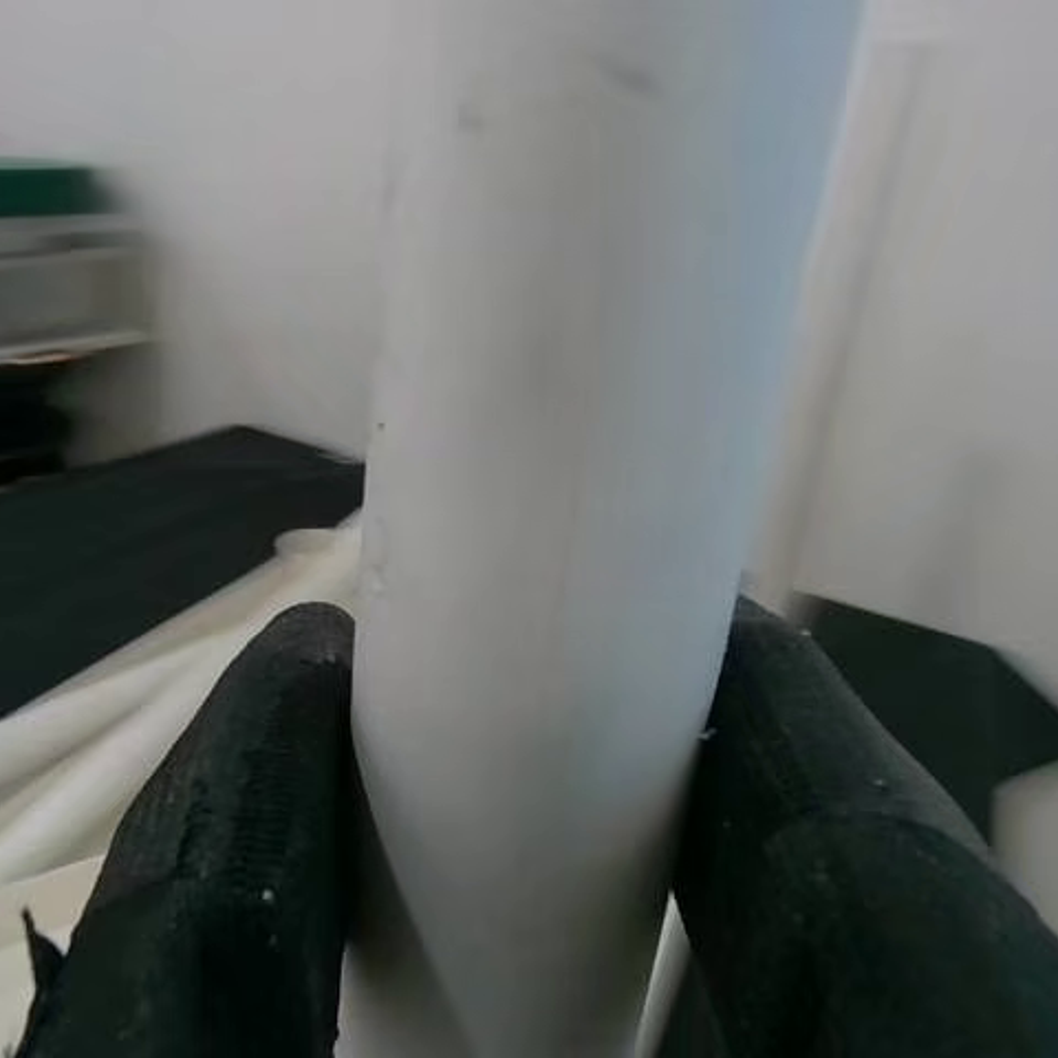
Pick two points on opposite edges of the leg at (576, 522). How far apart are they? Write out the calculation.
Actual size ~ 2.8 cm
Opposite edges: (367, 481), (743, 555)
Apparent size = sqrt((743 - 367)**2 + (555 - 481)**2) = 383 px
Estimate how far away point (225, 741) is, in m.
0.067
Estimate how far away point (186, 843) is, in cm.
6.0
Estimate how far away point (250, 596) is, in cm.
62.9
